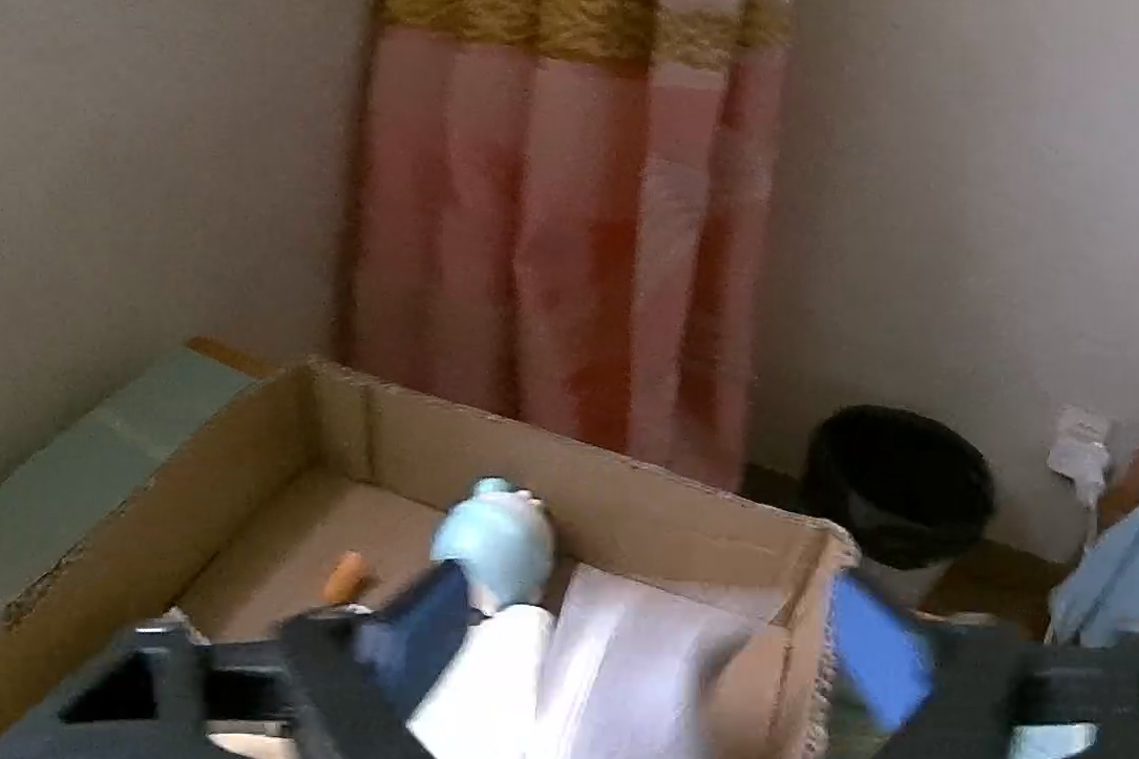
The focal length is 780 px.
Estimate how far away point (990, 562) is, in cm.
111.3
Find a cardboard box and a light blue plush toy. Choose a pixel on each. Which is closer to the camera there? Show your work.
Cardboard box: at (322, 462), depth ≈ 35.4 cm
Light blue plush toy: at (498, 532), depth ≈ 29.1 cm
Depths: 29.1 < 35.4
Closer: light blue plush toy
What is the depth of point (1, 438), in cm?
32.2
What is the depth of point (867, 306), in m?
1.011
